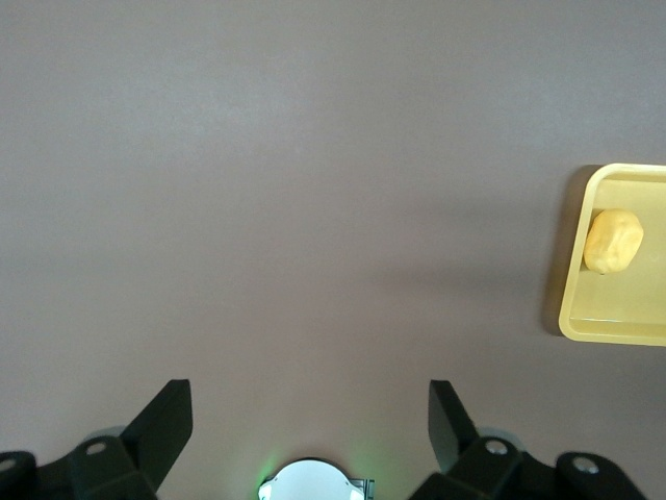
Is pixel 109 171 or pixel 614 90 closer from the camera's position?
pixel 614 90

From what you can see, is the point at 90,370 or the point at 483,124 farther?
the point at 90,370

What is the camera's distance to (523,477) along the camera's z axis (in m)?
0.099

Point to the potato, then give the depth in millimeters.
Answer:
(612, 240), 533 millimeters

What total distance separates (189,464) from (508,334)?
584mm

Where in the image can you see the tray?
(625,325)

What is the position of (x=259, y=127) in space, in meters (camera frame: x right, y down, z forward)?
(-0.106, -0.175, 0.557)

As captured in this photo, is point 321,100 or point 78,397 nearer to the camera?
point 321,100

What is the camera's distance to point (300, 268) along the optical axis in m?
0.606

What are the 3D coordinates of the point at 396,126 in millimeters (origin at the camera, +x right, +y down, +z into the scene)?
(83, -174, 549)

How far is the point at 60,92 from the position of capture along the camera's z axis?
55.7cm

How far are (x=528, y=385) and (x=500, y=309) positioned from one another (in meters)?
0.140

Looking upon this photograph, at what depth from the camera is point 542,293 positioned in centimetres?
59.8

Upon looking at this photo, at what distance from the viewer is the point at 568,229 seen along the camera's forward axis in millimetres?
573

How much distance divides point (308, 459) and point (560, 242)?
0.537 meters

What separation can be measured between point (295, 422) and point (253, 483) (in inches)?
5.98

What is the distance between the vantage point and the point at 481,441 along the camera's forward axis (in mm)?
109

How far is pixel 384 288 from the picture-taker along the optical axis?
608mm

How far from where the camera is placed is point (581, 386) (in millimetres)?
632
